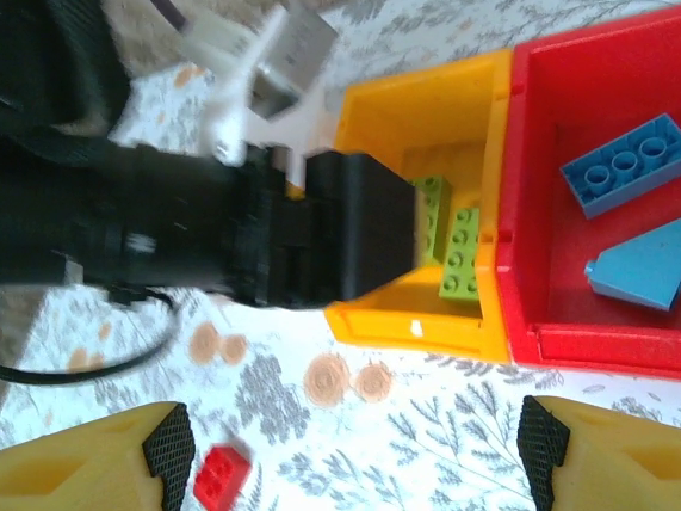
Input: I'd like the distance from the camera to point column 562, row 490. No need to be exact. Reply in plain English.
Output: Relative to the camera, point column 562, row 490 sits at a depth of 78mm.
Input: how far is it the red brick at column 221, row 480 to point column 270, row 271
No need to be exact. Reply in plain English.
Output: Between the red brick at column 221, row 480 and point column 270, row 271, the distance is 259mm.
Input: I'd like the distance from the camera to the red brick at column 221, row 480. No need to be exact. Reply in plain English.
Output: Measured from the camera, the red brick at column 221, row 480 is 354mm away.
